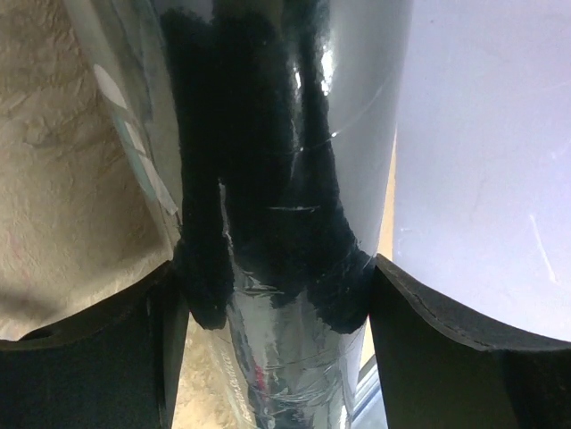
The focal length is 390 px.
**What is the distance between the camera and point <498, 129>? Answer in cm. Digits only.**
23.9

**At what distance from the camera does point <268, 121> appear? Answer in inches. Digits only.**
2.8

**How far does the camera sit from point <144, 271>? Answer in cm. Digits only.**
15.2

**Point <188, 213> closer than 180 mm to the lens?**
Yes

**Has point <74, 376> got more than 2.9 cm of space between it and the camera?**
Yes

